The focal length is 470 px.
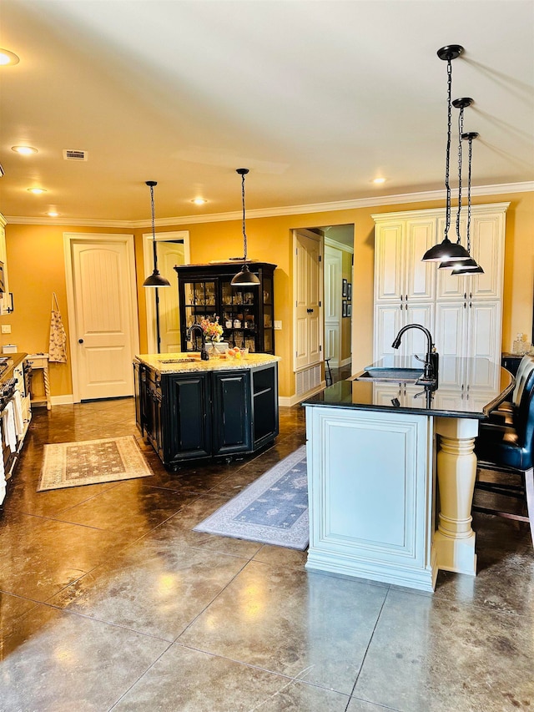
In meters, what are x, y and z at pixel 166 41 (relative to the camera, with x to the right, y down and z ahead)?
(-0.49, -1.54, 2.29)

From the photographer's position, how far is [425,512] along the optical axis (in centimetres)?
224

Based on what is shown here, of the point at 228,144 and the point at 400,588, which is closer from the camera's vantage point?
the point at 400,588

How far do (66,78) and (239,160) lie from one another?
5.96 feet

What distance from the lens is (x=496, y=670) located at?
1.79 metres

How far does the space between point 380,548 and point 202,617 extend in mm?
930

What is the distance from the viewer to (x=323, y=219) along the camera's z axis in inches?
243

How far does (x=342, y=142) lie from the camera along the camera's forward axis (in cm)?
379

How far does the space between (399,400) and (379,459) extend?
0.32 meters

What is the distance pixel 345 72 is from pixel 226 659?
2991 mm

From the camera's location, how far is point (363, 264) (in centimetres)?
602

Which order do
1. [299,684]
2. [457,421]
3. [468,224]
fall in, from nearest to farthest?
[299,684], [457,421], [468,224]

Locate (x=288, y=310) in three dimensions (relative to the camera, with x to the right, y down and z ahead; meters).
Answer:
(0.30, -0.63, 6.52)

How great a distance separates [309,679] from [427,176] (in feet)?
15.3

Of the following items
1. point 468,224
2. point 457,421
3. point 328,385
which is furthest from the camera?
point 468,224

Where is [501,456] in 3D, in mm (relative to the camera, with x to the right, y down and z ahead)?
(1344, 580, 2686)

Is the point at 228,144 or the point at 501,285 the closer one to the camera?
the point at 228,144

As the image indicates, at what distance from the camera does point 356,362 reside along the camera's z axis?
6113 millimetres

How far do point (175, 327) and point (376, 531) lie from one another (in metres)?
5.87

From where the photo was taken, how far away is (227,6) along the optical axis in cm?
203

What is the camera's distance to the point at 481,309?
5.09 m

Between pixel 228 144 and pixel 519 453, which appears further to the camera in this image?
pixel 228 144

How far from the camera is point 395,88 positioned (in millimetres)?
2879
